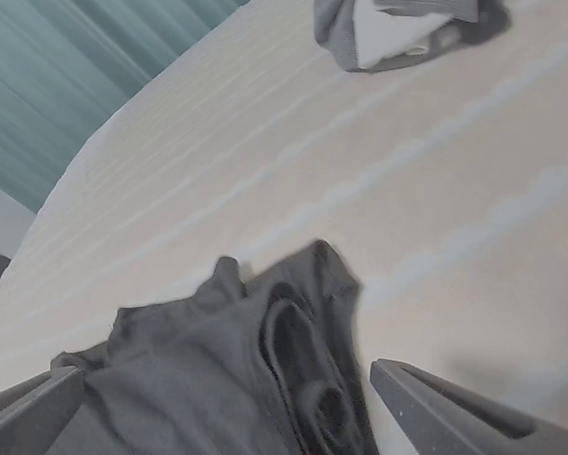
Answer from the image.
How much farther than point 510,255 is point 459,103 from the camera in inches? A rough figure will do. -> 3
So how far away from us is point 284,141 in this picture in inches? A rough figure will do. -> 12
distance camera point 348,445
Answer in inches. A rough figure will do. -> 5
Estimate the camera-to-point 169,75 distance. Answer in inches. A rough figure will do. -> 38
